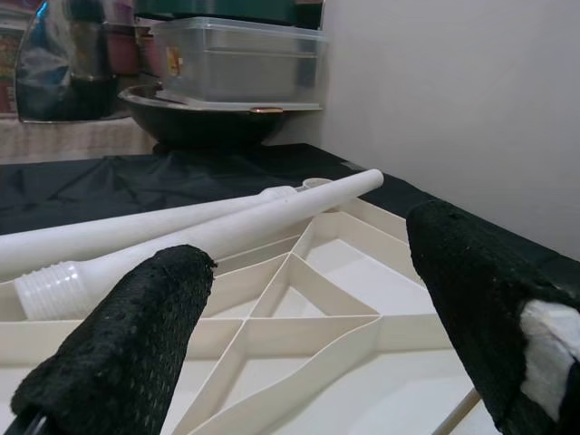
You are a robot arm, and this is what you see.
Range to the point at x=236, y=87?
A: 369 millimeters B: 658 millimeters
B

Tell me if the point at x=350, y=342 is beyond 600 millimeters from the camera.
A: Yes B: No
B

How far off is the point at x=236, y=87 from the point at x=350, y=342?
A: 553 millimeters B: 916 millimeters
A

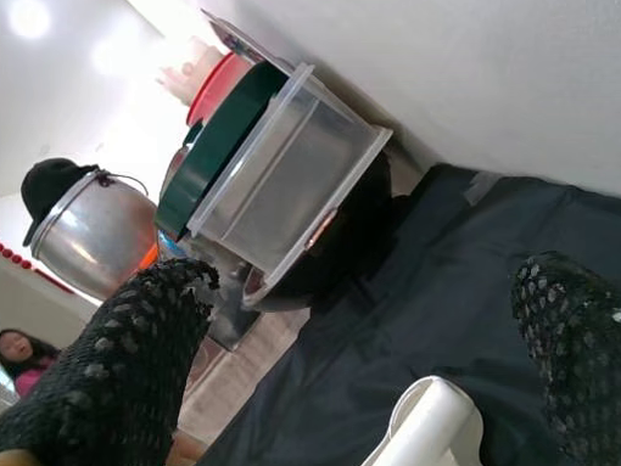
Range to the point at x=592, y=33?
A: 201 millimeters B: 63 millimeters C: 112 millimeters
A

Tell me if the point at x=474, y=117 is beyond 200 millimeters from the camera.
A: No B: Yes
B

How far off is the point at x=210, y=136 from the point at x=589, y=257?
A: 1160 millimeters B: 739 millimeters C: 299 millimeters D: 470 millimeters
D

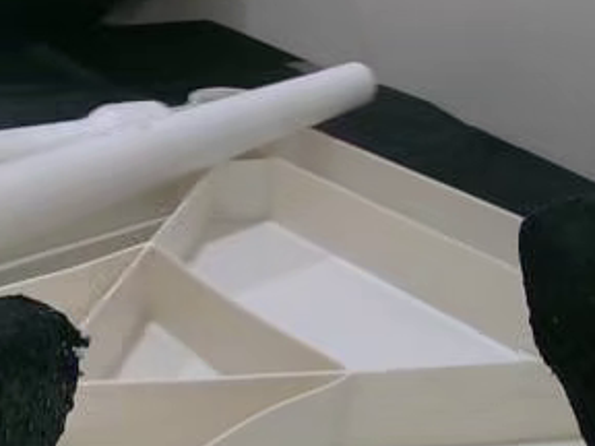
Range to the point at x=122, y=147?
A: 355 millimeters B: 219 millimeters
A

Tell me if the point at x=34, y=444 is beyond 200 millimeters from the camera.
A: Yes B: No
B

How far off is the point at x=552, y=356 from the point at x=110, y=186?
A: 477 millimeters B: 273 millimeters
B

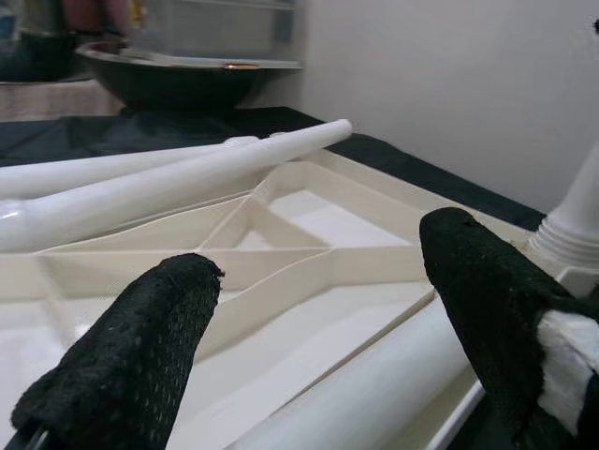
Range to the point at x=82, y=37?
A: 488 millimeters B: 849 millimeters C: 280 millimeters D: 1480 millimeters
B

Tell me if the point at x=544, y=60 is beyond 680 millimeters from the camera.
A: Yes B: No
B

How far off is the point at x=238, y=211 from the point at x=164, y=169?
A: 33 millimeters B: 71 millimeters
B

